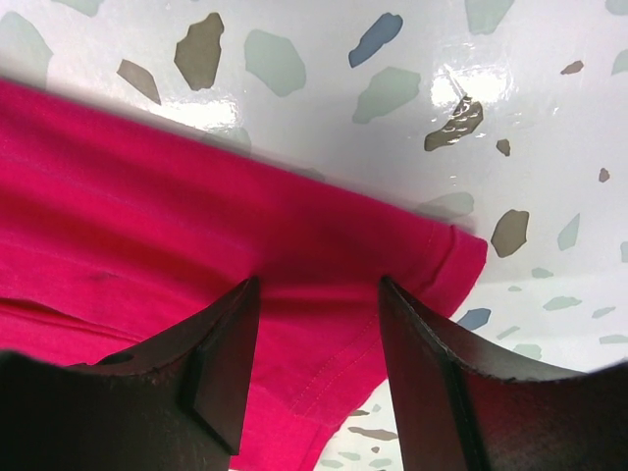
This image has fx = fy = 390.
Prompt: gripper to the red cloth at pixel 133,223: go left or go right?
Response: Left.

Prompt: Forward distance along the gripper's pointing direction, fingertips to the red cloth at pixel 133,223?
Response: About 12 mm.

